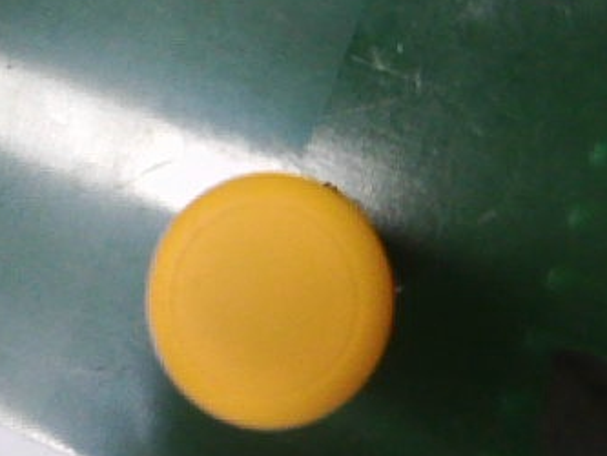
In the real scene, the surface at (418,212) and the surface at (288,2) are separated by 5.8 cm, point to point.
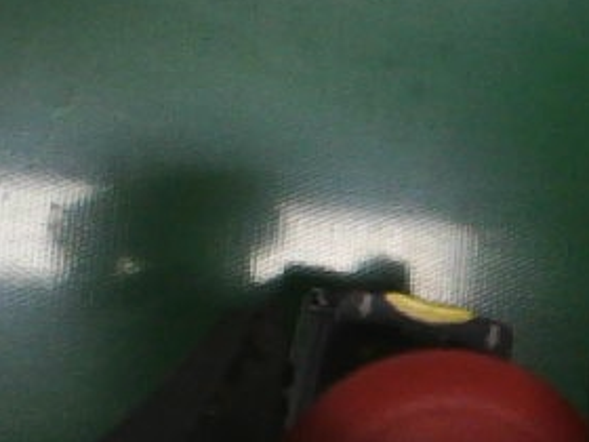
In the real scene, the surface at (232,171) and the surface at (219,388) are separated by 9.0 cm, point to point.
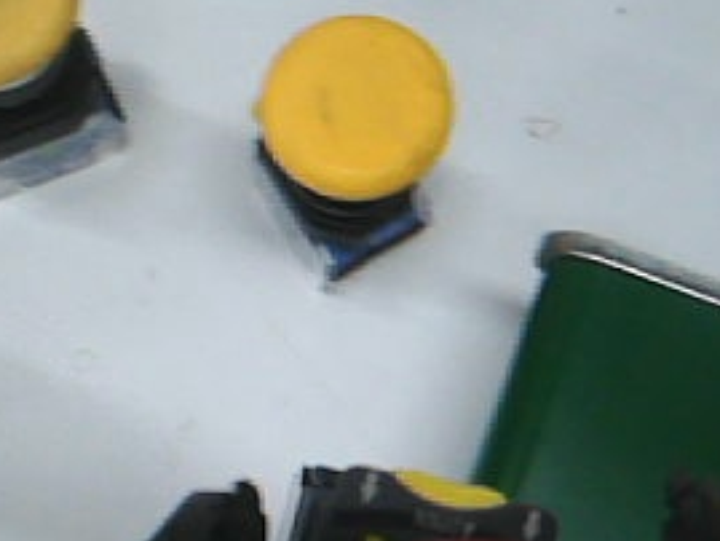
In the real scene, the surface at (421,445) and the surface at (418,124) are separated by 9.1 cm, point to point.
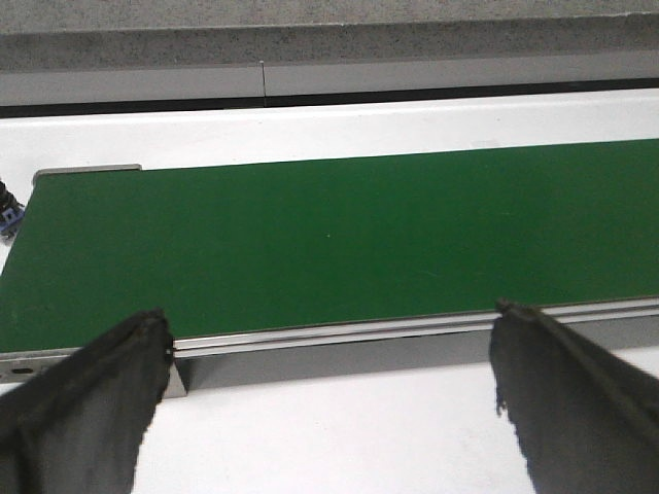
In the real scene, the surface at (300,478) and the surface at (368,437) are separated by 4.9 cm, point to point.
